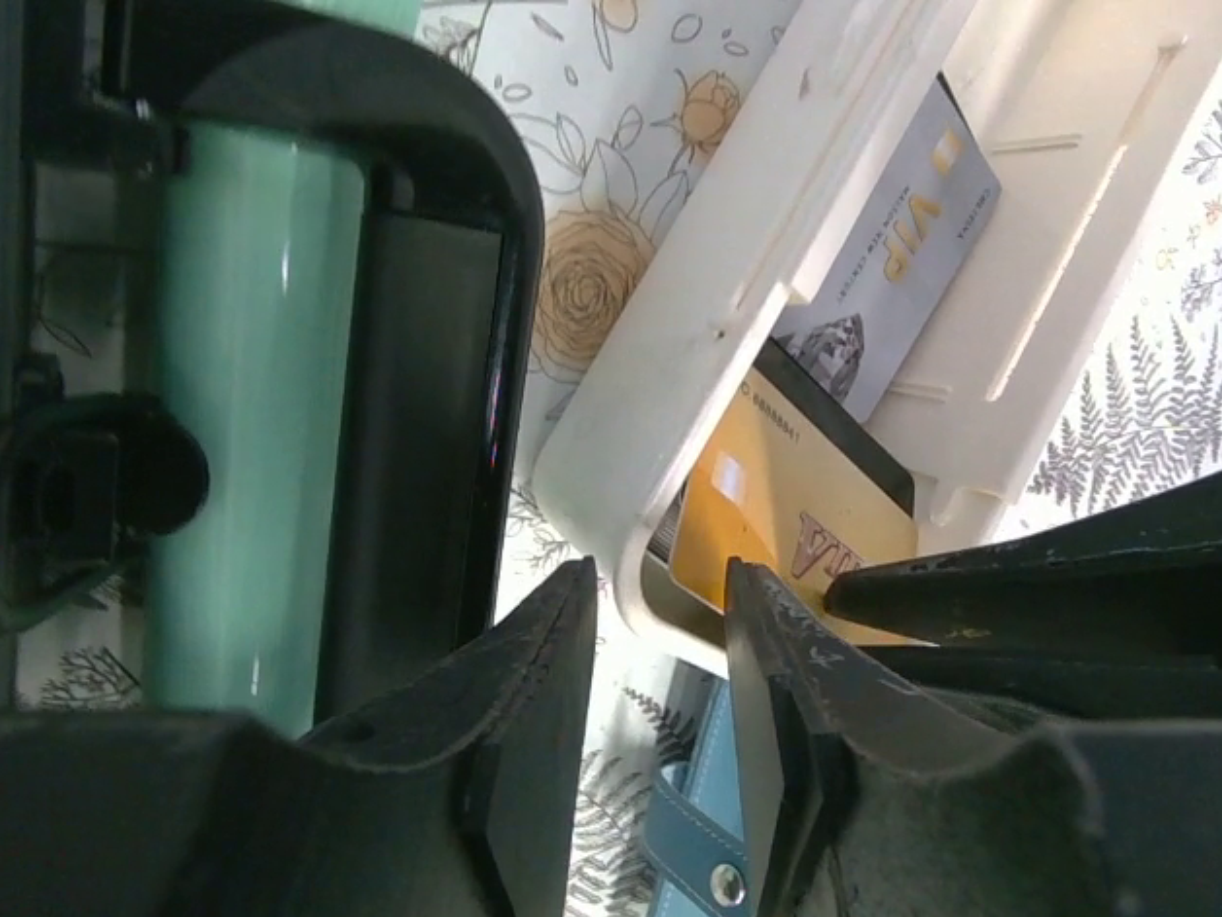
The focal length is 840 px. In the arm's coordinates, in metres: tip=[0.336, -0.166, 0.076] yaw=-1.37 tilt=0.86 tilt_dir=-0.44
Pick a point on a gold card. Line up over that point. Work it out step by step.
Gold card: pixel (790, 511)
Where the gripper would land: (647, 572)
Gap right in the picture ≈ 0.040 m
Gap up in the picture ≈ 0.004 m
Picture right, in the arm's axes = (cos(yaw), sin(yaw)) = (cos(-1.37), sin(-1.37)) = (0.199, -0.980)
Picture up, in the arm's axes = (-sin(yaw), cos(yaw)) = (0.980, 0.199)
Move = gap right × picture right + gap up × picture up = 0.040 × (0.199, -0.980) + 0.004 × (0.980, 0.199) = (0.012, -0.038) m
Goal = tip + move = (0.336, -0.166) + (0.012, -0.038) = (0.348, -0.204) m
Length of the move = √(0.012² + (-0.038)²) = 0.040 m
Lined up before the move (within 0.02 m)? 0.040 ≥ 0.02, so no
